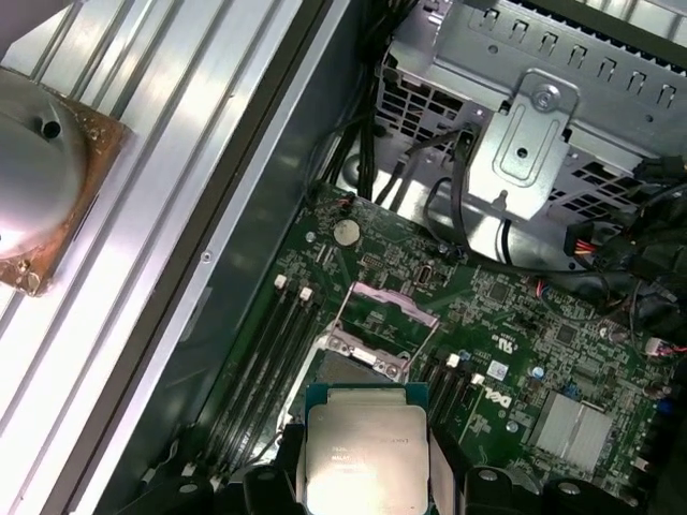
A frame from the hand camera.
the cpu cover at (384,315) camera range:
0.319 m.
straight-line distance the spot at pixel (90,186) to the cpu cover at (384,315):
0.256 m.
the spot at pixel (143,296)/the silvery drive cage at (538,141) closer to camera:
The silvery drive cage at (538,141).
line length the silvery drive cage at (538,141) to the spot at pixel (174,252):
0.207 m.
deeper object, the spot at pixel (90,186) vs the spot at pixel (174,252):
The spot at pixel (90,186).
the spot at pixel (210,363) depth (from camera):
0.293 m.
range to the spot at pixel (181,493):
0.098 m.
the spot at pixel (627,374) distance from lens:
0.311 m.
